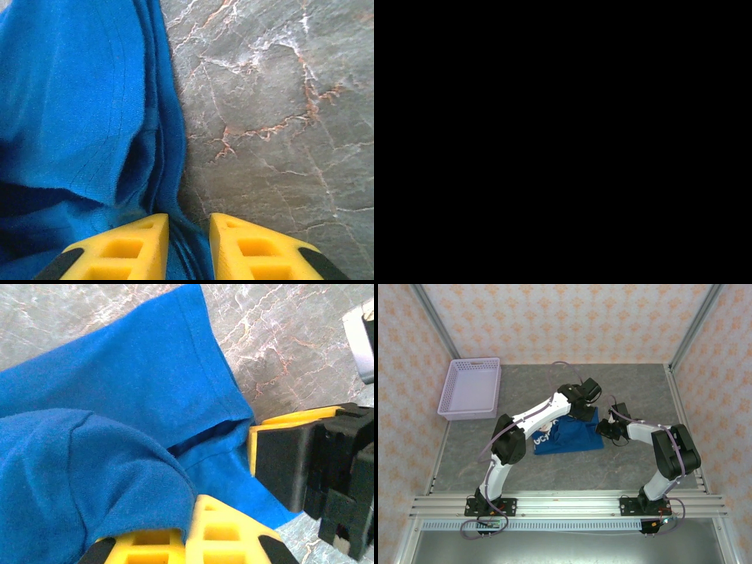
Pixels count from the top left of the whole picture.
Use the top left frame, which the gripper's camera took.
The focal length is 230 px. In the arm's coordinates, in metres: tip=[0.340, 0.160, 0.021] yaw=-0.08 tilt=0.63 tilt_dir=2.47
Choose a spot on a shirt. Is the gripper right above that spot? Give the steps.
Shirt: at (76, 104)
Where the gripper would land: (190, 224)
Gap right in the picture ≈ -0.051 m
Gap up in the picture ≈ 0.049 m
Picture right, in the arm's axes = (cos(yaw), sin(yaw)) = (cos(-0.08), sin(-0.08)) = (0.997, -0.080)
Picture up, in the arm's axes = (-sin(yaw), cos(yaw)) = (0.080, 0.997)
Move = gap right × picture right + gap up × picture up = -0.051 × (0.997, -0.080) + 0.049 × (0.080, 0.997) = (-0.047, 0.053) m
Target = tip + move = (0.340, 0.160) + (-0.047, 0.053) = (0.293, 0.213) m
Length of the move = √((-0.047)² + 0.053²) = 0.071 m
Lined up (within 0.02 m)? 0.071 ≥ 0.02, so no
